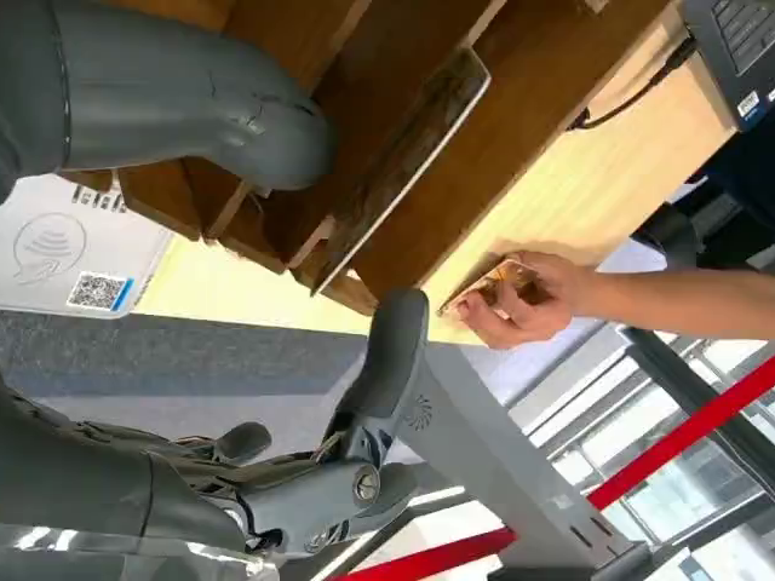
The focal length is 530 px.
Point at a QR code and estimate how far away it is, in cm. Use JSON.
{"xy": [99, 289], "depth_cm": 25.0}
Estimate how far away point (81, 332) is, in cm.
139.5
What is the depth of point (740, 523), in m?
2.716
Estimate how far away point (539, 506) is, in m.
1.069
